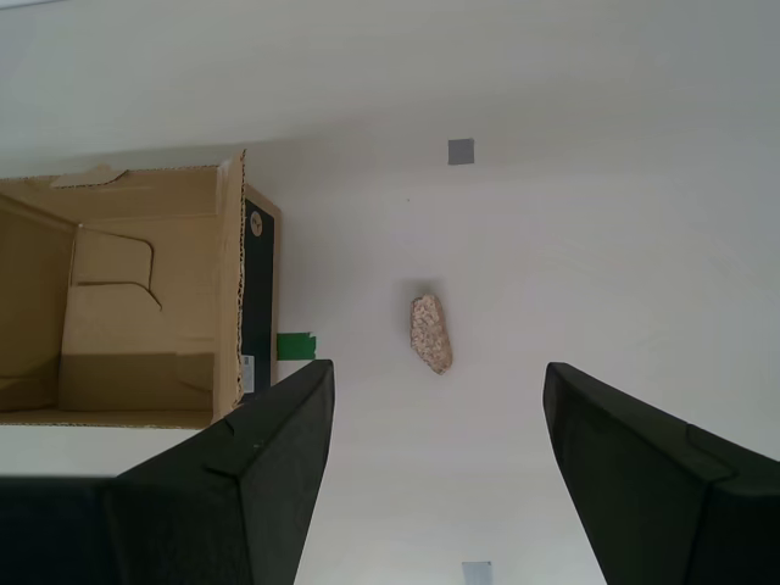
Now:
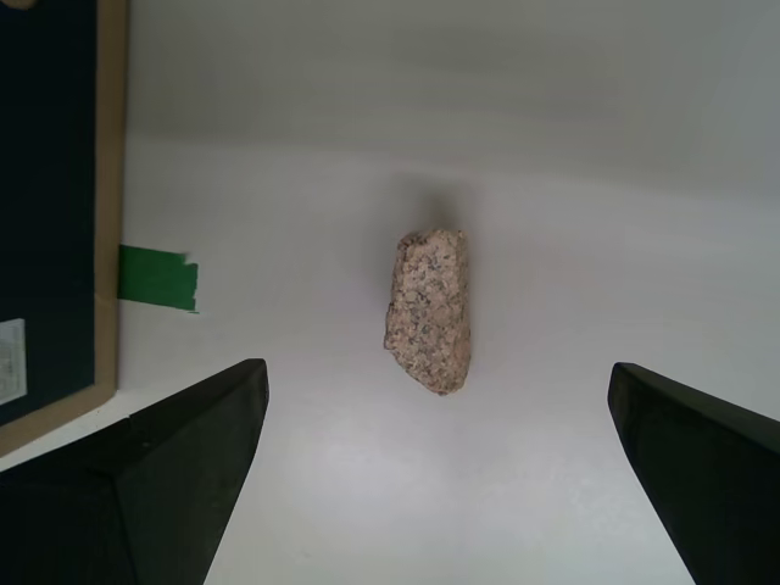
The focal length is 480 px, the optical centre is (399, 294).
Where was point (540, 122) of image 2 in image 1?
[463, 248]
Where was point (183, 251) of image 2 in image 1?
[308, 331]
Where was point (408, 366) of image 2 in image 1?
[422, 353]
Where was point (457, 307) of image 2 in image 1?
[440, 326]
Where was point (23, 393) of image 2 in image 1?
[252, 391]
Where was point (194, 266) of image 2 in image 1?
[314, 337]
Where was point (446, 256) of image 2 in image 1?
[431, 304]
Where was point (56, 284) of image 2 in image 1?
[261, 344]
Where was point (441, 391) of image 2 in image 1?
[440, 369]
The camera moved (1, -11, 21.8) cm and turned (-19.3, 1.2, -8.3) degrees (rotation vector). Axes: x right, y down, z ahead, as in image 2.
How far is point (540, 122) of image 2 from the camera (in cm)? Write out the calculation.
Same point in image 1: (463, 248)
Lens distortion: small
Without the rotation = (463, 248) rotated by (19.3, -1.2, 8.3) degrees = (477, 84)
Disparity in x = 477 − 540 = -63 px
Pixels from centre = 477 − 399 = 78 px
Depth = (focal length × move right − pixels from centre × move ahead) / disparity = (480 × 1 − 78 × 21.8) / (-63) = (480 − 1700.4) / (-63) = -1220.4 / (-63) = 19.4 cm
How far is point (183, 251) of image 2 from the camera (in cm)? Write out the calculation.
Same point in image 1: (308, 331)
Lens distortion: small
Without the rotation = (308, 331) rotated by (19.3, -1.2, 8.3) degrees = (301, 152)
Disparity in x = 301 − 183 = 118 px
Pixels from centre = 301 − 399 = -98 px
Depth = (focal length × move right − pixels from centre × move ahead) / disparity = (480 × 1 − (-98) × 21.8) / 118 = (480 − (-2136.4)) / 118 = 2616.4 / 118 = 22.2 cm
